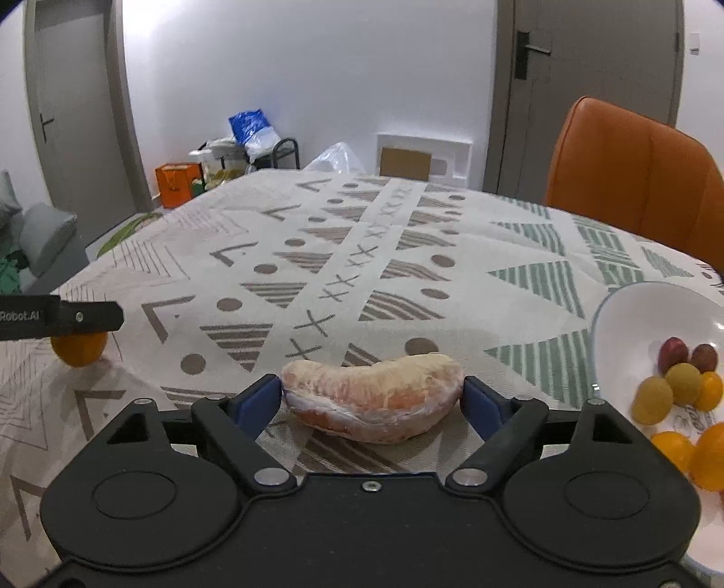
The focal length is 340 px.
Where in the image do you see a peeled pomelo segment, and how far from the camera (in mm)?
[373,398], 119 mm

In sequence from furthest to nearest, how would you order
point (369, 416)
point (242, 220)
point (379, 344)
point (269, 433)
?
point (242, 220) → point (379, 344) → point (269, 433) → point (369, 416)

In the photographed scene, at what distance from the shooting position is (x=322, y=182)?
0.41 metres

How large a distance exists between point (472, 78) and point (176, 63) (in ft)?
6.34

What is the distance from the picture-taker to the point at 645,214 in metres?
0.49

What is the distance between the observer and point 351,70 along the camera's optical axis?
137.1 cm

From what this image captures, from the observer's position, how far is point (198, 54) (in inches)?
59.78

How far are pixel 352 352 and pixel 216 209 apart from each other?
0.919ft

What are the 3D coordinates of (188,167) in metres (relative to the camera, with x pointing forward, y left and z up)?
(1.925, 1.242, 0.891)

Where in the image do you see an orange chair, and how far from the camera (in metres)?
[634, 172], 0.461 metres

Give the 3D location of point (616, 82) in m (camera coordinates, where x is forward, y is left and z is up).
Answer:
(0.930, -1.051, 0.928)

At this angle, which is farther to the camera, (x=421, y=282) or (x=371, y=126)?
(x=371, y=126)

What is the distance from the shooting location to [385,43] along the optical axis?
1.24 meters

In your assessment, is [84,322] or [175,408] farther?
[175,408]

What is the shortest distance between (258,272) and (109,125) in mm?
2736

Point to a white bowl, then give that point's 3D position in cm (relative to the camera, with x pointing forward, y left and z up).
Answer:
[634,312], at (16.6, -16.5, -0.9)

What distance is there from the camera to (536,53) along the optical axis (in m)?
1.02

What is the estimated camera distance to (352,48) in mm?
1295

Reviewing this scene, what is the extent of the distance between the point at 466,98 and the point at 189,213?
1377 millimetres

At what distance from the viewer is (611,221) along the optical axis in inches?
19.43
